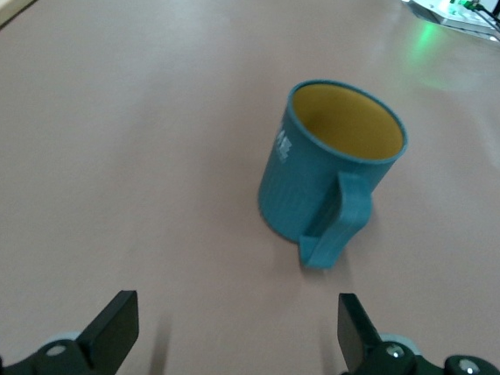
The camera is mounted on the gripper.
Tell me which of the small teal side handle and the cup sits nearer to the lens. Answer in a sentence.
That's the small teal side handle.
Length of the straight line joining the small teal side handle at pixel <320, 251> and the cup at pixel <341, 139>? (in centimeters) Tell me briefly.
9.3 centimetres or so.
